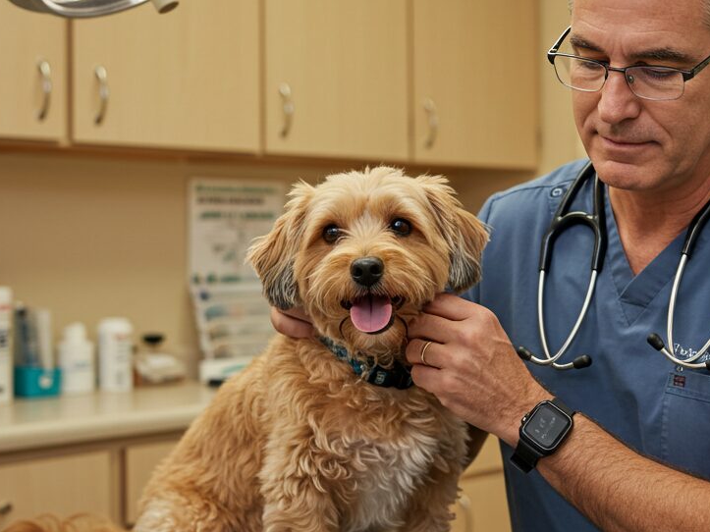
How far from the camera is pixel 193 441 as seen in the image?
1425mm

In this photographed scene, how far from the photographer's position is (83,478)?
244 cm

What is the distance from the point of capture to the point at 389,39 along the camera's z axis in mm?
3301

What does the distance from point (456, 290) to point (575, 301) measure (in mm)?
287

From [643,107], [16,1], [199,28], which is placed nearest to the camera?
[16,1]

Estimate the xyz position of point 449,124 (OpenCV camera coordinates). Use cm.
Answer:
(30, -45, 346)

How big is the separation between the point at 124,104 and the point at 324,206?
5.35ft

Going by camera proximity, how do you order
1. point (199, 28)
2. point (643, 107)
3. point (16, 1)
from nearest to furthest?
point (16, 1)
point (643, 107)
point (199, 28)

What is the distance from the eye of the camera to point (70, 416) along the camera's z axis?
2514 mm

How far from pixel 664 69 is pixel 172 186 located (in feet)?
7.23

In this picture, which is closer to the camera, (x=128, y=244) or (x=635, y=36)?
(x=635, y=36)

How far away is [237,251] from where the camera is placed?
11.4 feet

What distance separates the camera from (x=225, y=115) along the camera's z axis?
2.95 meters

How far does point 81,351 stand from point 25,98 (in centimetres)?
69

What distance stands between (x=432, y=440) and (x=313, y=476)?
0.15 m

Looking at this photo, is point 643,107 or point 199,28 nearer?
point 643,107

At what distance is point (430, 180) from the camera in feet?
4.34

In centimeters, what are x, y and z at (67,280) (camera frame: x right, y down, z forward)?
(-79, 4, 311)

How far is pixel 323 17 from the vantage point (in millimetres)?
3145

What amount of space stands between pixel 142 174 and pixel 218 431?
1990 millimetres

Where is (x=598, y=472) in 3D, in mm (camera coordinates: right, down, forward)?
(273, 232, 1215)

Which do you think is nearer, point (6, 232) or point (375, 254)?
point (375, 254)

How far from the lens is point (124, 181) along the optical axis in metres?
3.24
